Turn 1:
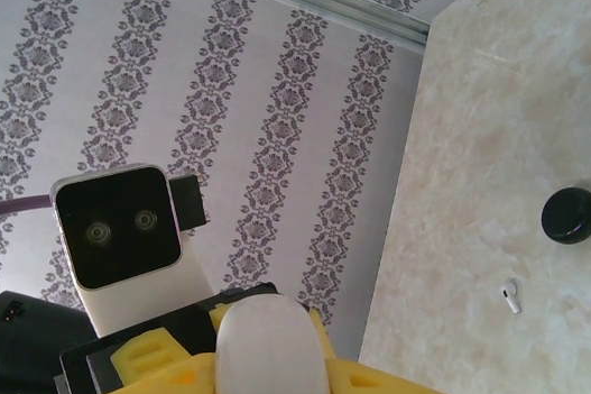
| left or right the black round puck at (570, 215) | Right |
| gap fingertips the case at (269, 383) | 22 mm |
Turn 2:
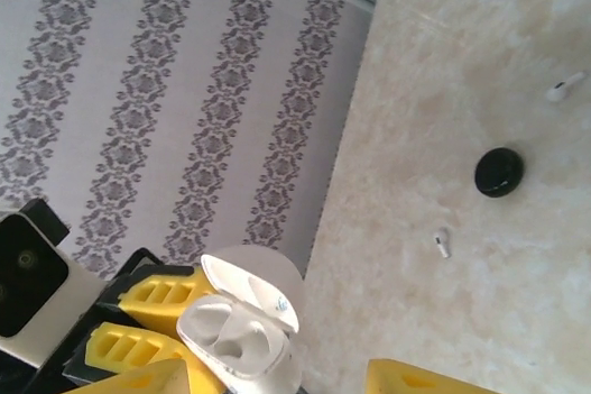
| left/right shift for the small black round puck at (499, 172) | Right by 215 mm |
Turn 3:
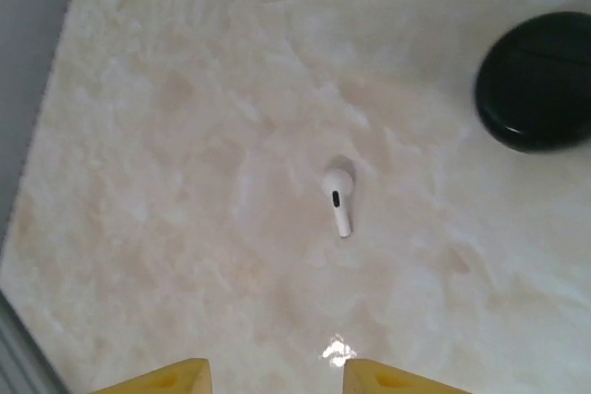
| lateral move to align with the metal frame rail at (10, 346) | Left by 261 mm |
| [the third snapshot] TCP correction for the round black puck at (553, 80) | Right by 96 mm, up by 48 mm |
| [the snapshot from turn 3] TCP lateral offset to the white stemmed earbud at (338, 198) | Right by 29 mm |
